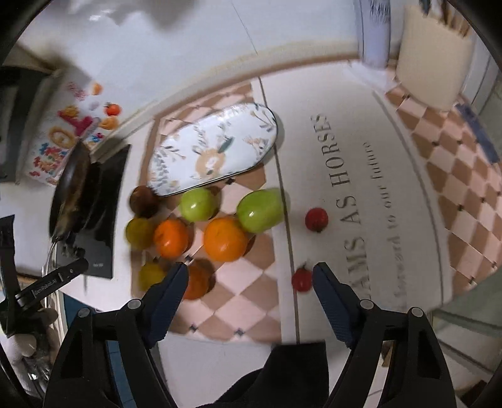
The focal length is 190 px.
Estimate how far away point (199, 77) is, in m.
0.389
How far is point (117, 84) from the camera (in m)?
0.339
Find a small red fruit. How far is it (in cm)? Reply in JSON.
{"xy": [316, 218], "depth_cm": 23.0}
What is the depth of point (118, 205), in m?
0.414
